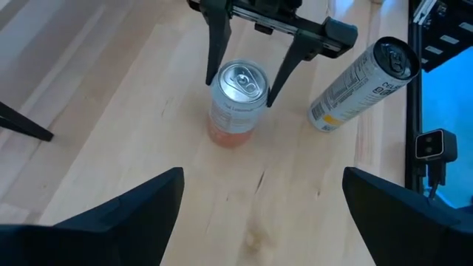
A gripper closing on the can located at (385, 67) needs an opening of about 5.3 cm.
